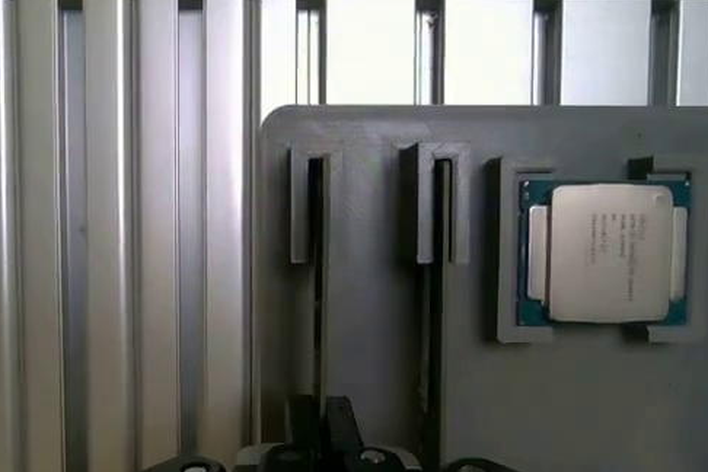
Q: How wide is the processor chip at column 611, row 239 where the fingers would close on it (m)?
A: I'd put it at 0.037 meters.
Q: How much distance separates the camera from the processor chip at column 611, row 239 (m)?
A: Maybe 0.171 meters.
